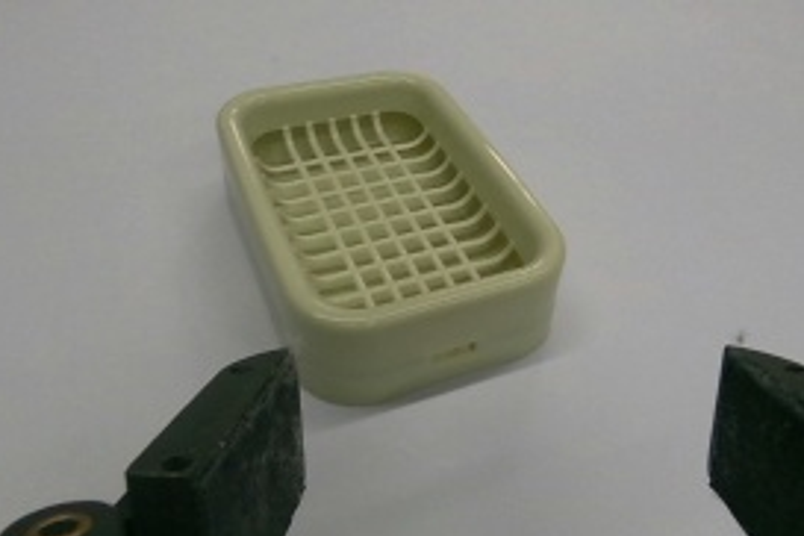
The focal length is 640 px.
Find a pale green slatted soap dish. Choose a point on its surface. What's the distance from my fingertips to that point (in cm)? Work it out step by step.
Where the fingertips would meet: pixel (496, 396), depth: about 11.4 cm
Pale green slatted soap dish: pixel (404, 240), depth: about 20.8 cm
Forward = object depth - fingertip depth = 20.8 - 11.4 = 9.4 cm
Right of the fingertips: about -2.2 cm
Down from the fingertips: about -4.4 cm
Total distance = sqrt(forward^2 + right^2 + down^2) = sqrt(9.4^2 + (-2.2)^2 + (-4.4)^2) = 10.6 cm
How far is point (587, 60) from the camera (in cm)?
33.4
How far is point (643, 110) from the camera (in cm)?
30.7
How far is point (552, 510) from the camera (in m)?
0.170
